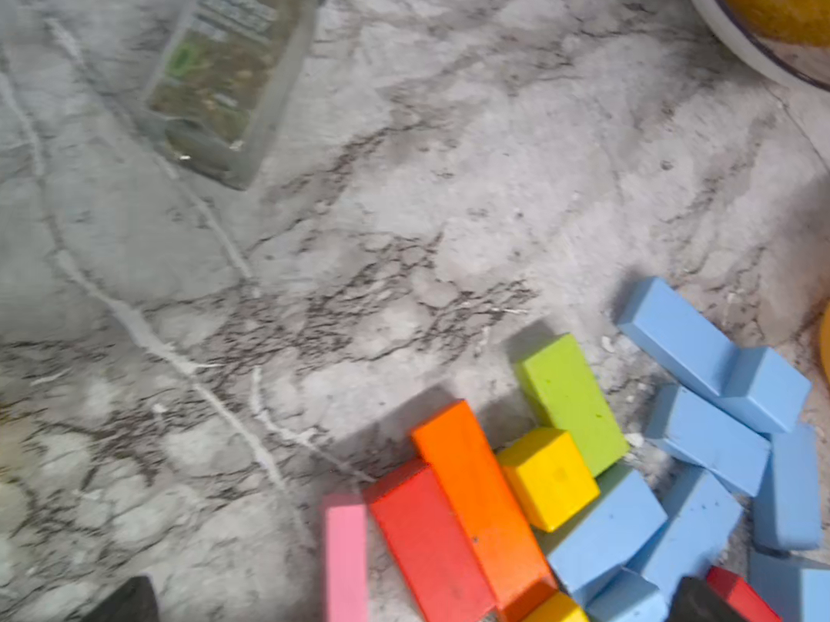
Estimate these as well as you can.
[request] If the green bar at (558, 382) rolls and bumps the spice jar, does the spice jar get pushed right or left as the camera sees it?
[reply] left
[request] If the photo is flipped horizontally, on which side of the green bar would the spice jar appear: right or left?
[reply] right
